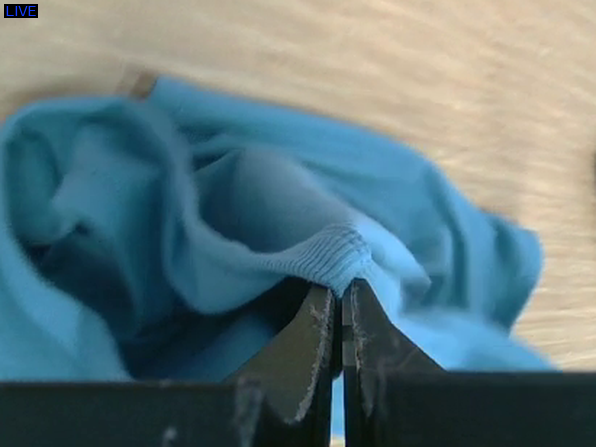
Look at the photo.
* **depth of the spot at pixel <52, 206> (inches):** 9.5
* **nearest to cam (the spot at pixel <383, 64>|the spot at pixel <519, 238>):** spot at pixel <383, 64>
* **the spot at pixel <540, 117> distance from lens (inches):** 17.5
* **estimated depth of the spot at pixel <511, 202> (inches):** 17.6
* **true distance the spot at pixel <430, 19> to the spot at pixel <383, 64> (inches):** 1.9
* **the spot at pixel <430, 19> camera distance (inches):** 14.1
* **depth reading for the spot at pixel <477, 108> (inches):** 15.8
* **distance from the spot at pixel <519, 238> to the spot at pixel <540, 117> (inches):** 4.1
